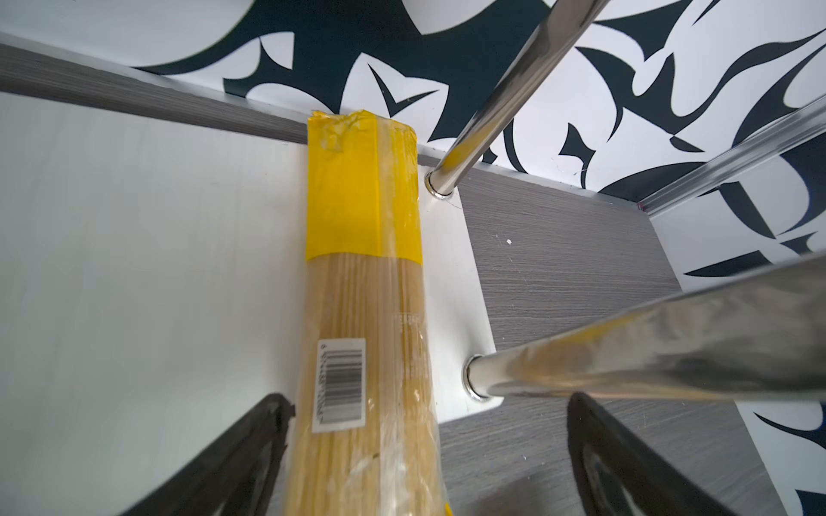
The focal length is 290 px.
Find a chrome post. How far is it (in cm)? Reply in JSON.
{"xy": [557, 33], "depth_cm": 15.9}
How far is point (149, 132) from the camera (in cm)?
18.0
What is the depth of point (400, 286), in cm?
18.2
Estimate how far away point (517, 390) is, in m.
0.169
